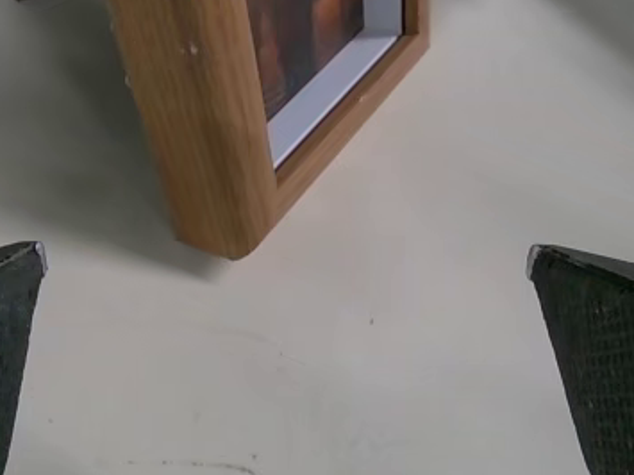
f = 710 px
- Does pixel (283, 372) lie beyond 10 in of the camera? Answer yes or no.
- No.
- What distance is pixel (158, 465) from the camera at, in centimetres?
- 15.0 cm.
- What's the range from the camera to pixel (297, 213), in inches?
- 8.2 in.
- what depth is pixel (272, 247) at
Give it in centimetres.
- 19.8 cm.
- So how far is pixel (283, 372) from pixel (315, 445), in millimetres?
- 19 mm.
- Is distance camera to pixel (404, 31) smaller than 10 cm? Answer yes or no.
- No.
